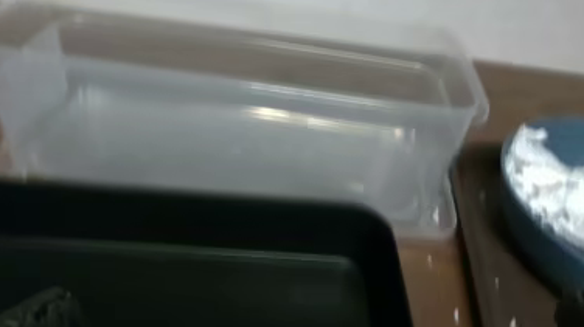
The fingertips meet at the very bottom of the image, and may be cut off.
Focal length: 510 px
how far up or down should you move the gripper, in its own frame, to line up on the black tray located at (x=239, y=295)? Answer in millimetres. 138 millimetres down.
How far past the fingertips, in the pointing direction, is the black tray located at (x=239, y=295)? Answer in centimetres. 15.0 centimetres.
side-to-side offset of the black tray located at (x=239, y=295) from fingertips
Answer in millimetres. 45 millimetres left.
